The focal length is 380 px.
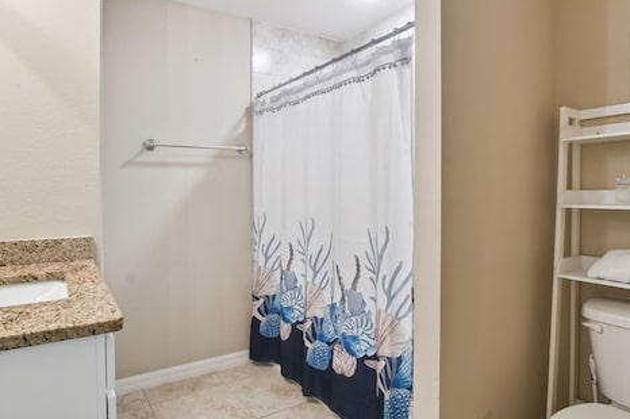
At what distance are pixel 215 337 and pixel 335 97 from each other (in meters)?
1.69

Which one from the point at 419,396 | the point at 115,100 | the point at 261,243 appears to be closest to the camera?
the point at 419,396

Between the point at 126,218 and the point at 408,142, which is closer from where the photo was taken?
the point at 408,142

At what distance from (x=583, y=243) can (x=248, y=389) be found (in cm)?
188

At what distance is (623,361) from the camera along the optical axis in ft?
4.64

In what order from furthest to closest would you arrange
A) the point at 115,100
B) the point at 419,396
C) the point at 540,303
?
1. the point at 115,100
2. the point at 540,303
3. the point at 419,396

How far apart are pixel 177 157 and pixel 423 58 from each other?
1572mm

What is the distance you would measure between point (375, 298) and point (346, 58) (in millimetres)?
1102

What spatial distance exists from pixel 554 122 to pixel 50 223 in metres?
2.22

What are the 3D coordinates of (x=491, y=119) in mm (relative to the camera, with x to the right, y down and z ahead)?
(674, -349, 1467)

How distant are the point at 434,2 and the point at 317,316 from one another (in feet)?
5.10

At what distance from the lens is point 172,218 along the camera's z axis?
229 centimetres

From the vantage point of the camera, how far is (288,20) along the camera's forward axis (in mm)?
2515

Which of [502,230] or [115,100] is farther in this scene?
[115,100]

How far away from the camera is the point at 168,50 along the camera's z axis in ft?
7.27

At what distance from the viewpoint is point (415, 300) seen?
4.73ft

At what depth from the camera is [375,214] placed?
1687 mm

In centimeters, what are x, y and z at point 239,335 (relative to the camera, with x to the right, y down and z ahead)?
(-51, 84, 258)

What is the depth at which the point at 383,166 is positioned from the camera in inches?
64.5

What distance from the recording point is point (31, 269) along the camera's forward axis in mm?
1386

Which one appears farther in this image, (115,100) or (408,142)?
(115,100)

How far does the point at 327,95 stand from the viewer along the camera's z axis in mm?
1913

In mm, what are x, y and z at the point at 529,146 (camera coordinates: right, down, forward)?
(905, -271, 1633)
